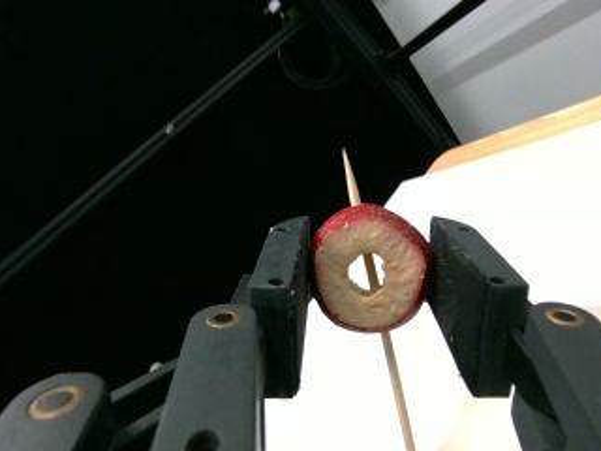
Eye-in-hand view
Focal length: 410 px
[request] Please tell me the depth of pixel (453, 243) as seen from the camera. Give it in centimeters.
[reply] 8.0 cm.
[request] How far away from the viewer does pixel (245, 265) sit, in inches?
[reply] 51.7 in.
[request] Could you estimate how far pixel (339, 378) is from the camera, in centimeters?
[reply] 37.6 cm.
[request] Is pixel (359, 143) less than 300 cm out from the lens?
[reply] Yes.
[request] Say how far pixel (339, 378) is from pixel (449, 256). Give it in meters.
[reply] 0.324 m.
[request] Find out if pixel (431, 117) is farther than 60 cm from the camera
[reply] Yes.
